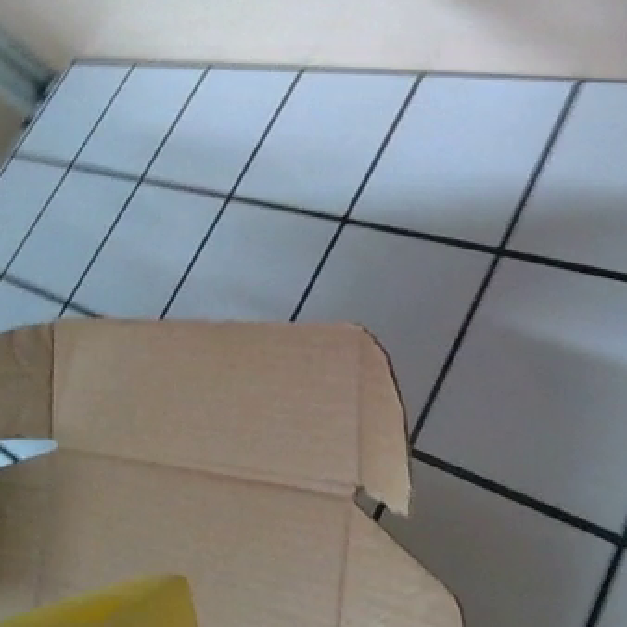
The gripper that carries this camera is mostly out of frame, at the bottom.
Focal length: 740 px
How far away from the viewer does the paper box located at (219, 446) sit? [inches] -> Approx. 9 inches.
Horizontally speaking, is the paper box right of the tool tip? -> Nope.
